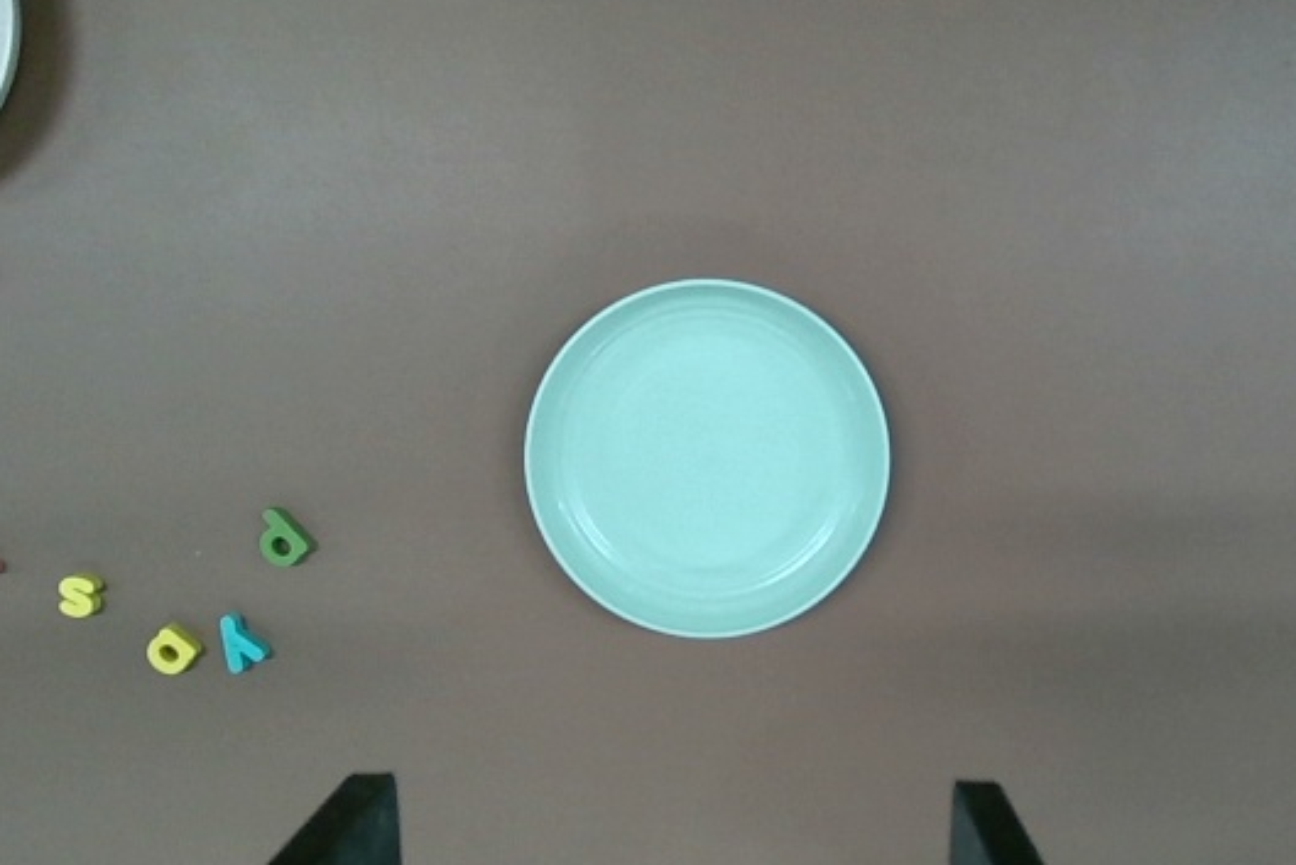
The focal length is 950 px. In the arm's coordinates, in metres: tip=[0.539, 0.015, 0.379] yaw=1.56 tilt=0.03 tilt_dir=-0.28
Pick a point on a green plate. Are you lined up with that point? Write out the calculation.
Green plate: at (709, 452)
Where the gripper would land: (724, 470)
Error right in the image ~ -0.009 m
Error up in the image ~ 0.010 m
Image right, in the arm's axes = (cos(yaw), sin(yaw)) = (cos(1.56), sin(1.56)) = (0.011, 1.000)
Image up, in the arm's axes = (-sin(yaw), cos(yaw)) = (-1.000, 0.011)
Move = error right * image right + error up * image up = -0.009 * (0.011, 1.000) + 0.010 * (-1.000, 0.011) = (-0.010, -0.009) m
Target = tip + move = (0.539, 0.015) + (-0.010, -0.009) = (0.529, 0.006) m
Length of the move = sqrt((-0.010)**2 + (-0.009)**2) = 0.013 m
Lined up (within 0.02 m)? 0.013 < 0.02, so yes
